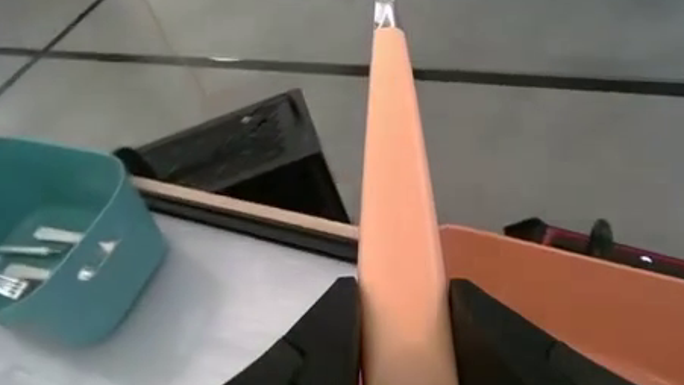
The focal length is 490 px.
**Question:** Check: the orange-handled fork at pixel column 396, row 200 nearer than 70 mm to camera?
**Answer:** No.

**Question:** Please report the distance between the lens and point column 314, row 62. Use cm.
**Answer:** Close to 226.6 cm.

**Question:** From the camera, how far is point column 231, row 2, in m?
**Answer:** Maybe 2.800 m.

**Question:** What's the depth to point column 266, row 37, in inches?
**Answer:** Looks like 98.3 in.

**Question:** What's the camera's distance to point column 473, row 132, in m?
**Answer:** 1.722 m or so.

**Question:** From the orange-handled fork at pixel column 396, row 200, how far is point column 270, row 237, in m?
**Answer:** 0.448 m or so.

